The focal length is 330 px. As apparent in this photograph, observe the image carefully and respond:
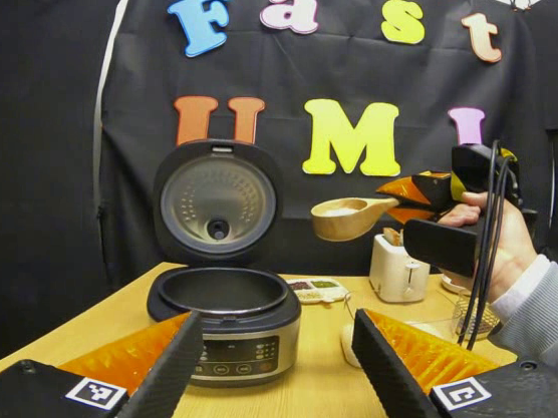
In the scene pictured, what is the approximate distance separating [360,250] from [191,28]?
1.103 m

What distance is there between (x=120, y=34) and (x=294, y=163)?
0.896 m

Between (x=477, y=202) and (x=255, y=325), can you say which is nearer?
(x=477, y=202)

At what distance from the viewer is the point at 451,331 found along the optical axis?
523mm

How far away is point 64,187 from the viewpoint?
86.7cm

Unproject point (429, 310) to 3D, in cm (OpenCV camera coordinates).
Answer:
(34.4, 27.7, 65.7)

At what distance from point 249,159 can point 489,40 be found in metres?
1.182

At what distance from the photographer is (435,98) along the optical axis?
979 mm

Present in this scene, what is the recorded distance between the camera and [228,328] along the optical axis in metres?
0.361

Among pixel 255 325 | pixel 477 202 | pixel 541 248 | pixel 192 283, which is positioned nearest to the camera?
pixel 477 202

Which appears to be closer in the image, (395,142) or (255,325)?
(255,325)

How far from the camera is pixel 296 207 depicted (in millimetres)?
1052

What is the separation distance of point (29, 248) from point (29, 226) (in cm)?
7.7

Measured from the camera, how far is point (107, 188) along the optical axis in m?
1.025

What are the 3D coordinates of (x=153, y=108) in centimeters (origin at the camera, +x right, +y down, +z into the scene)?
(-44.6, -38.8, 101.0)

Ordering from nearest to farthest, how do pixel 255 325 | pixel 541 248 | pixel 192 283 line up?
pixel 255 325 < pixel 192 283 < pixel 541 248

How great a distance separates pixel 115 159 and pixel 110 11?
2.137 feet

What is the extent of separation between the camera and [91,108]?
92.1 centimetres

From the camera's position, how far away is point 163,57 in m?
0.999

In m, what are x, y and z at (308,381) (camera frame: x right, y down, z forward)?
(0.041, 0.298, 0.419)

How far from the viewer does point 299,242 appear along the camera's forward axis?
3.449 feet

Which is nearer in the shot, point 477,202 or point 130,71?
point 477,202

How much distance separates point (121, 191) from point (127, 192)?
24mm
